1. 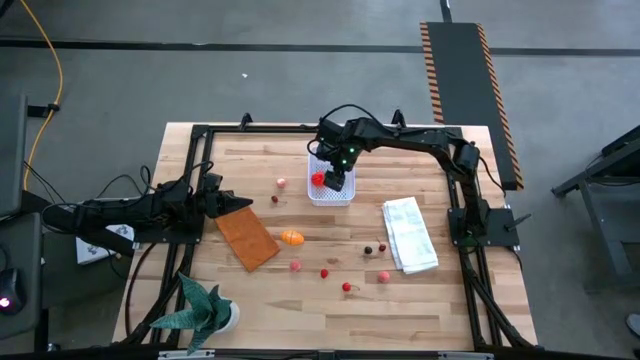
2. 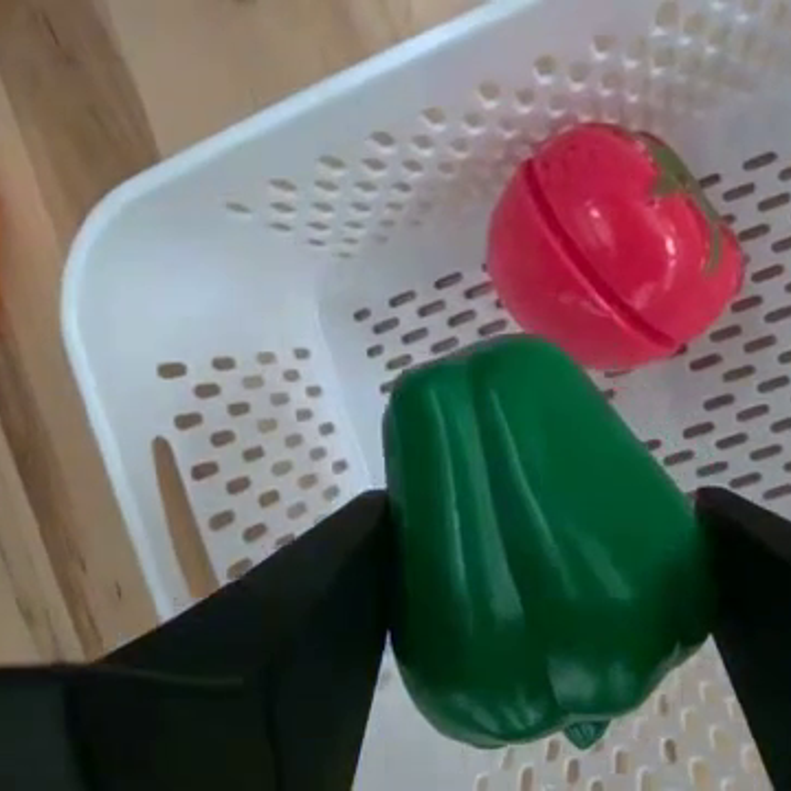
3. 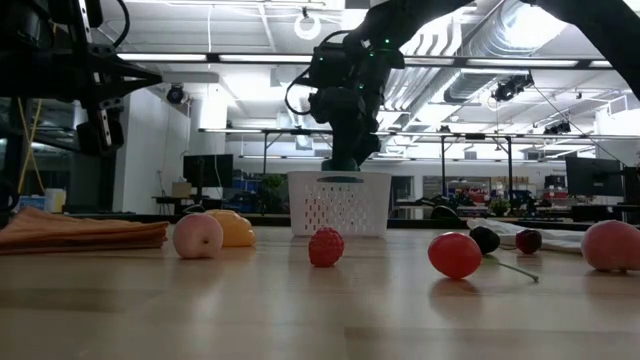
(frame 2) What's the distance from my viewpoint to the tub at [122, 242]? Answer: 12.9cm
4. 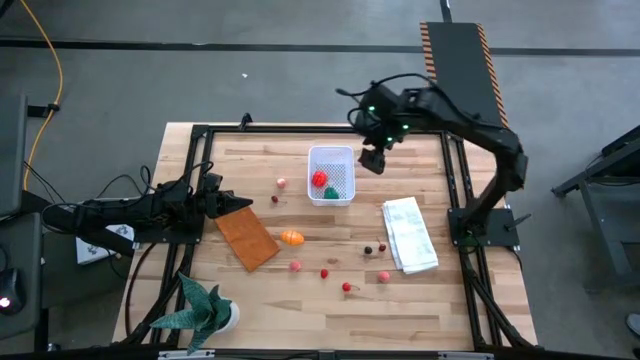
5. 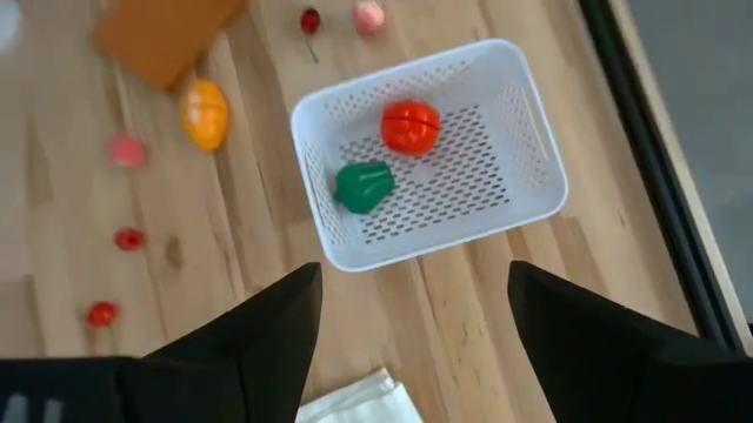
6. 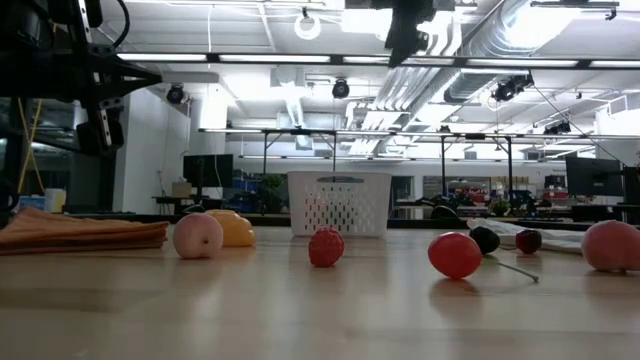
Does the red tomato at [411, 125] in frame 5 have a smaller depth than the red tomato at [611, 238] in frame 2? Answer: no
